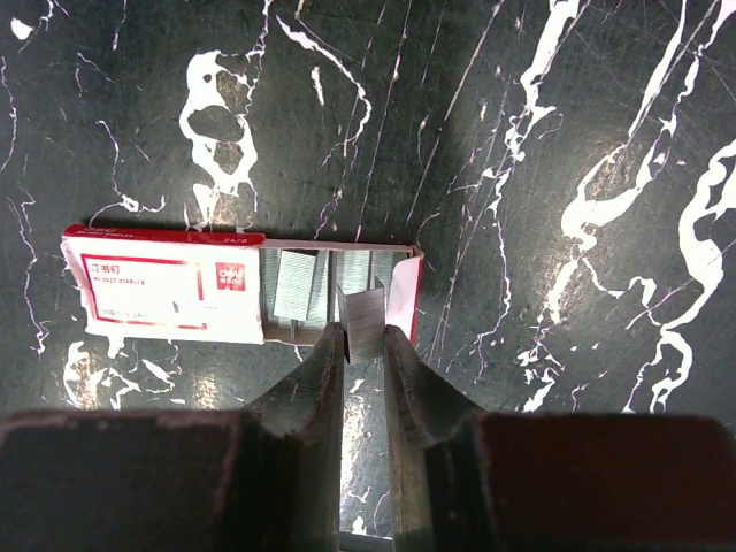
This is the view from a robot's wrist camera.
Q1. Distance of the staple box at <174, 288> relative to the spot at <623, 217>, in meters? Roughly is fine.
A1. It's about 0.16 meters.

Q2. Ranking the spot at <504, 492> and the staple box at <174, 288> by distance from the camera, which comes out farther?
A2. It would be the staple box at <174, 288>.

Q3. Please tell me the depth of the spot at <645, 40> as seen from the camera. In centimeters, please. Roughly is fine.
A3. Maybe 13 centimeters.

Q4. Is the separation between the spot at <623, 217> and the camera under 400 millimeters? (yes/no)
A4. Yes.

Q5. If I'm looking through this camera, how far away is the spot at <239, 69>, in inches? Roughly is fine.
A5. About 5 inches.

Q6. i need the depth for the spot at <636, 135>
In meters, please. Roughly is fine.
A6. The spot at <636, 135> sits about 0.14 meters away.

